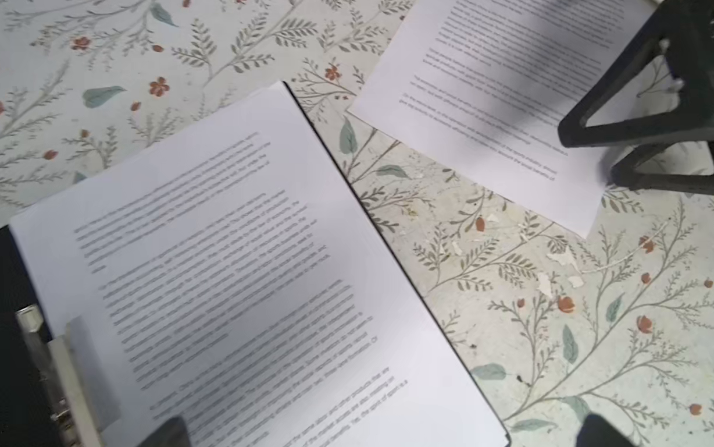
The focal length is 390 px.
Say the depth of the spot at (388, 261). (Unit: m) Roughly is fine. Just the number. 0.28
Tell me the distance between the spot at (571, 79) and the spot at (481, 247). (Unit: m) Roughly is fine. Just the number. 0.17
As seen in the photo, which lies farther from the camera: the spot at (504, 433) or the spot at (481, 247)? spot at (481, 247)
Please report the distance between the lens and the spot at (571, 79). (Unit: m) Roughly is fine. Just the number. 0.33
